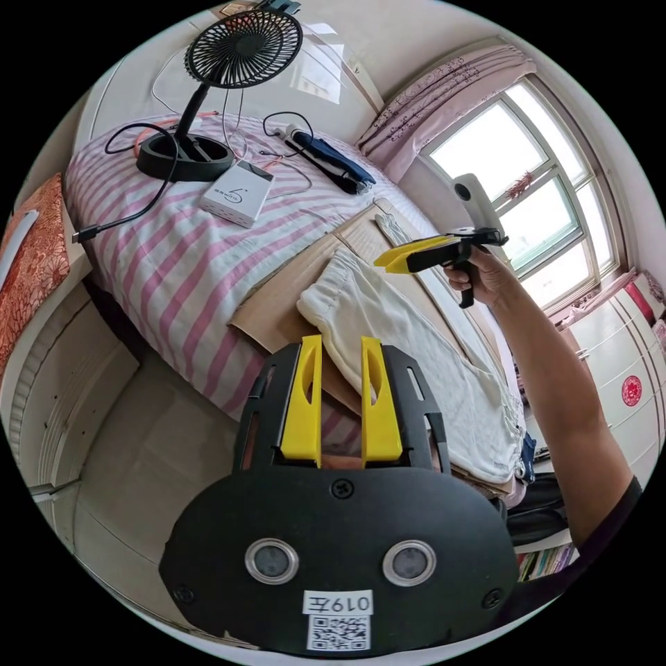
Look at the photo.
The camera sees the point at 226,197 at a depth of 25 centimeters.
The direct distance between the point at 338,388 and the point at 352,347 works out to 6 centimeters.
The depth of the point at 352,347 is 28 centimeters.
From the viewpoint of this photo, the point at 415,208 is 177 centimeters away.
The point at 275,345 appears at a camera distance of 22 centimeters.
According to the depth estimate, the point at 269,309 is 24 centimeters from the camera.
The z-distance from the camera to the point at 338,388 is 25 centimeters.
